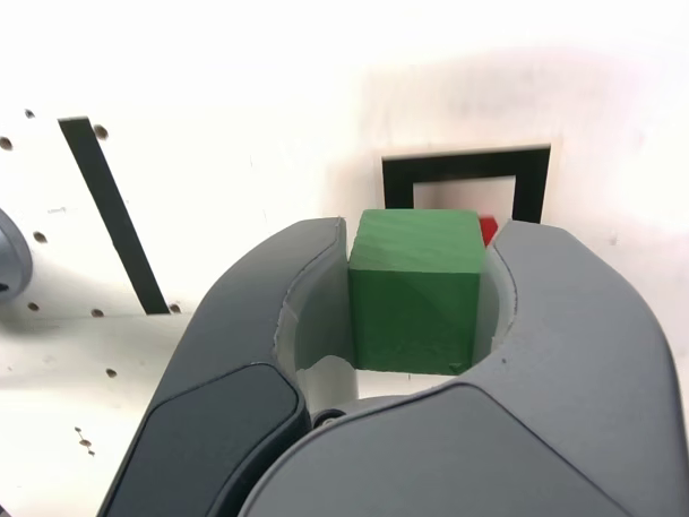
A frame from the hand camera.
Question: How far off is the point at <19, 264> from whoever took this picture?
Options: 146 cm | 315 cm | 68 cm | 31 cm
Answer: 31 cm

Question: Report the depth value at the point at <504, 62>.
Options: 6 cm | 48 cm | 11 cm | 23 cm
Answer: 23 cm

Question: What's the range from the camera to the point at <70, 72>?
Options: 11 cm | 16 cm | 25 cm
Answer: 25 cm

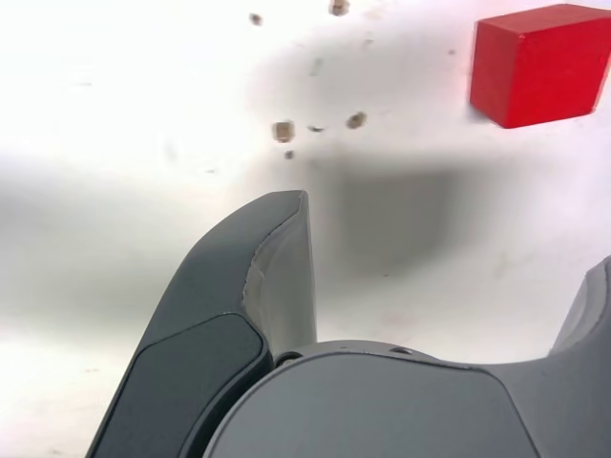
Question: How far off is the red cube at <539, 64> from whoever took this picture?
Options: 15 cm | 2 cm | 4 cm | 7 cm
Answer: 15 cm

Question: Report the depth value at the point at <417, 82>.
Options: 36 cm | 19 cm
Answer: 19 cm

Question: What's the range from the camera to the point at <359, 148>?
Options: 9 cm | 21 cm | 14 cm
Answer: 21 cm

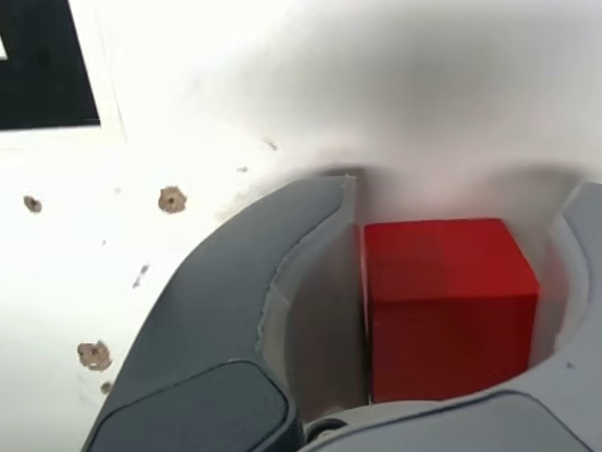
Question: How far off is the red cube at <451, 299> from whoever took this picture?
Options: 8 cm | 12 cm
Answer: 12 cm

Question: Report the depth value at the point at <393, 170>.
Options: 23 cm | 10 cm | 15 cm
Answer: 15 cm

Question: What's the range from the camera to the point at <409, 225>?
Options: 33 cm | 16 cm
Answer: 16 cm

